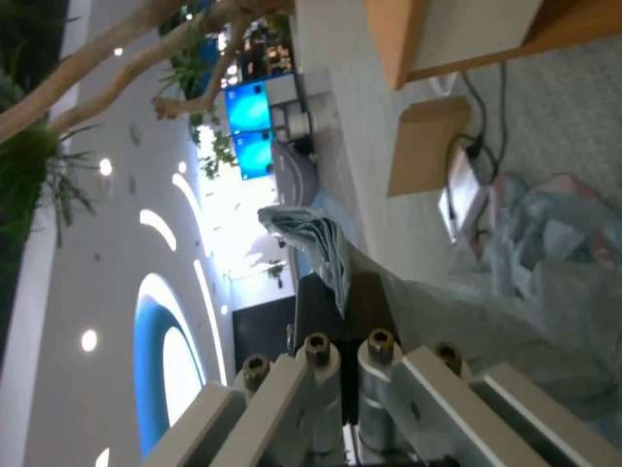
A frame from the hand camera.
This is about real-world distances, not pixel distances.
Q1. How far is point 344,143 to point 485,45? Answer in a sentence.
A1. The direct distance between point 344,143 and point 485,45 works out to 104.4 in.

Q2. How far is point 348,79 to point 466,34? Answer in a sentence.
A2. The direct distance between point 348,79 and point 466,34 works out to 86.8 in.

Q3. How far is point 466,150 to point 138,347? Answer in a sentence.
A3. The direct distance between point 466,150 and point 138,347 works out to 146.6 in.

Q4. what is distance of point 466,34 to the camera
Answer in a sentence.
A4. Judging by eye, point 466,34 is 14.1 in from the camera.

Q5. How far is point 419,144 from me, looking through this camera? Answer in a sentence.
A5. Measured from the camera, point 419,144 is 40.2 in away.

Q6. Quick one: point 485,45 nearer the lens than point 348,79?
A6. Yes

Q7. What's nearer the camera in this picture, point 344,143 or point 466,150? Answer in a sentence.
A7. Between point 466,150 and point 344,143, the nearer to the camera turns out to be point 466,150.

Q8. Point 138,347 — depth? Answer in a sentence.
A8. In camera coordinates, point 138,347 has a depth of 139.8 in.

